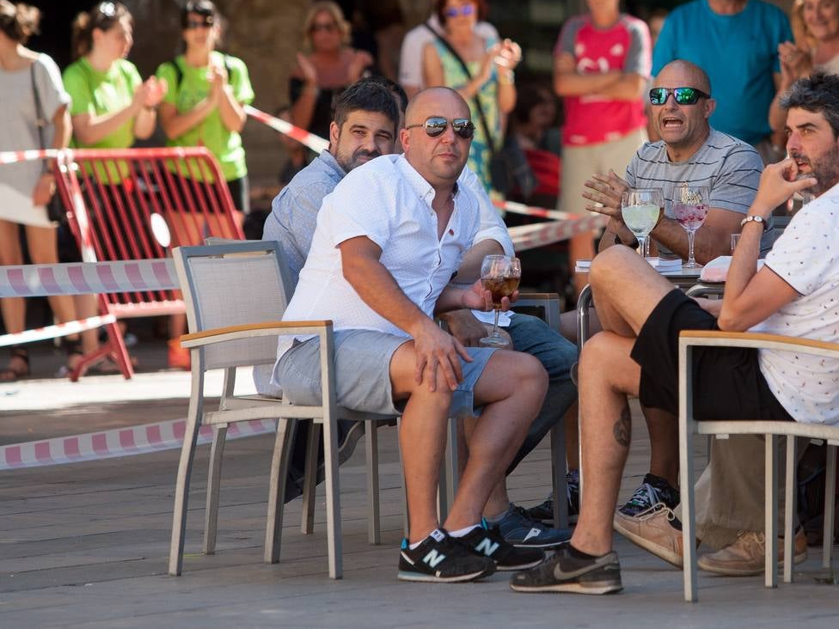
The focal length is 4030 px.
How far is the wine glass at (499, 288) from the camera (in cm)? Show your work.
Edge pixels: (501, 255), (496, 349)
Actual size ≈ 27.5 cm
Size in the image = sqrt((501 - 496)^2 + (349 - 255)^2) = 94 px
Depth = focal length * actual size / size in the image = 4030 * 27.5 / 94 = 1179.0 cm
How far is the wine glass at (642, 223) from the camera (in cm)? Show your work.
Edge pixels: (659, 189), (645, 259)
Actual size ≈ 22.4 cm
Size in the image = sqrt((659 - 645)^2 + (259 - 189)^2) = 71 px
Depth = focal length * actual size / size in the image = 4030 * 22.4 / 71 = 1271.4 cm
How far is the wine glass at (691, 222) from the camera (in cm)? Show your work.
Edge pixels: (690, 183), (690, 268)
Actual size ≈ 27.4 cm
Size in the image = 268 - 183 = 85 px
Depth = focal length * actual size / size in the image = 4030 * 27.4 / 85 = 1299.1 cm
